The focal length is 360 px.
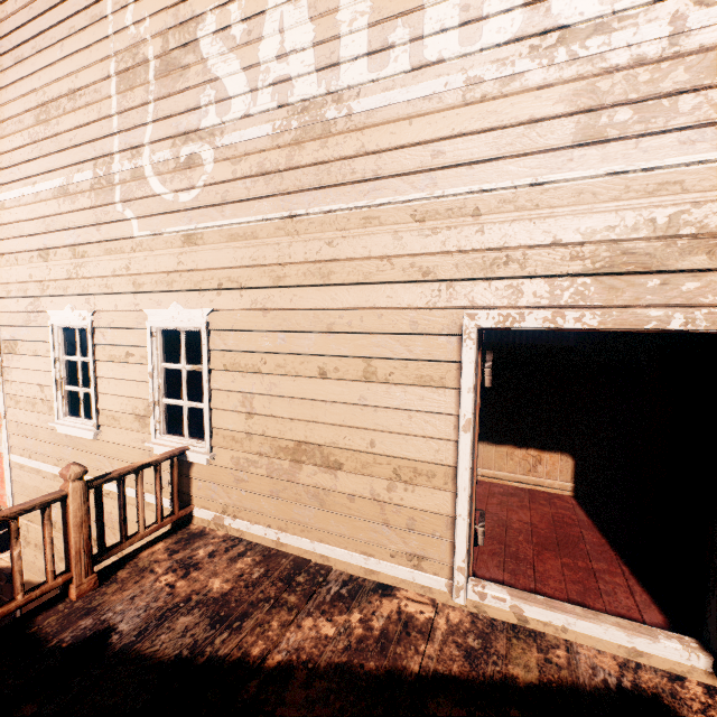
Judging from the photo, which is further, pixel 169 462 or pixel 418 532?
pixel 169 462

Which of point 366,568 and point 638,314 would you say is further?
point 366,568

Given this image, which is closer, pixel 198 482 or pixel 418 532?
pixel 418 532

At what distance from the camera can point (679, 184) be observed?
223cm

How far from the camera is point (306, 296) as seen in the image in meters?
3.36

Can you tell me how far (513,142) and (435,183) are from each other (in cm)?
59

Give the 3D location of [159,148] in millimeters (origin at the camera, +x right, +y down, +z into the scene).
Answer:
(-2198, -2322, 3963)

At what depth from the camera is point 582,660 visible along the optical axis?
8.23 feet

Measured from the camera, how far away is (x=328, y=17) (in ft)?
10.1

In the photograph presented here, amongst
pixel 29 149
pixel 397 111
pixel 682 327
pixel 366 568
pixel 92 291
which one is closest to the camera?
pixel 682 327

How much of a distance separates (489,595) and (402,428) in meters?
1.48

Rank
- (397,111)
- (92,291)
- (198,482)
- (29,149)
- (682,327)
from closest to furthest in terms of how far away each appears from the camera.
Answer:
(682,327) → (397,111) → (198,482) → (92,291) → (29,149)

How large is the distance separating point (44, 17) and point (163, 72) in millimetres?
2454

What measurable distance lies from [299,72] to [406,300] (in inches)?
89.9

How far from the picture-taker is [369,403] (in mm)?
3174

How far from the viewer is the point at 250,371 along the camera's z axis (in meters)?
3.68

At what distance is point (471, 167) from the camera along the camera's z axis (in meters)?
2.70

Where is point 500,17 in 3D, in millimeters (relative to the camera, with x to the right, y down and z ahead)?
(1010, -2431, 2555)

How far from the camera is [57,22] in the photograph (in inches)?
177

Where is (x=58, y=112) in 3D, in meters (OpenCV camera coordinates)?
(-3.86, -3.16, 4.61)

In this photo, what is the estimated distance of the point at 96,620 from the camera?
110 inches

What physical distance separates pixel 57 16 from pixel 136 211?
111 inches

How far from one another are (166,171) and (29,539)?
6.17 meters
